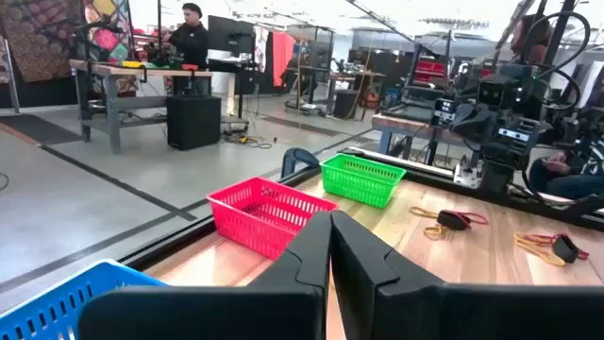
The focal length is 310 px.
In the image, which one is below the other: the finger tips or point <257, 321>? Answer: point <257, 321>
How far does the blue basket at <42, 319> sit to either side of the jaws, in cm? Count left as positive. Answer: +20.4
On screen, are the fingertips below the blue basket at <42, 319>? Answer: no
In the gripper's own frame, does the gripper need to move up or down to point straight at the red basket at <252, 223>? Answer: down
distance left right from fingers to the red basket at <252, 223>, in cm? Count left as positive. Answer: +7.5
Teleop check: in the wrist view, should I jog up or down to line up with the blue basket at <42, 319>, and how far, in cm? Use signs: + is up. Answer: -12.4
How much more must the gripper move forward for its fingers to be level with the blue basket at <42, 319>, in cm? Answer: 7.7
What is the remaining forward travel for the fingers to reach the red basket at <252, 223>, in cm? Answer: 23.7
